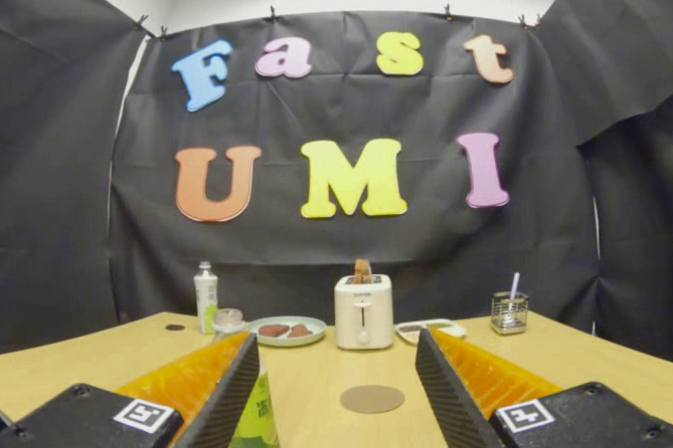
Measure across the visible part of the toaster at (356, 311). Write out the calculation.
Real size: about 11.9 cm
Endpoints: (335, 313), (393, 310)
Apparent size = sqrt((393 - 335)^2 + (313 - 310)^2) = 58 px
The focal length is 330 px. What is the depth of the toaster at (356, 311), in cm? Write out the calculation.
Distance from the camera = focal length * real size / apparent size = 330 * 11.9 / 58 = 67.7 cm
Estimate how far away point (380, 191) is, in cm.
103.8
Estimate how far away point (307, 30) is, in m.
1.152
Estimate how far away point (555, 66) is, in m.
1.017
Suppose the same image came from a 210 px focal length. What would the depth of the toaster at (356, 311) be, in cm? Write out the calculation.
Distance from the camera = focal length * real size / apparent size = 210 * 11.9 / 58 = 43.1 cm
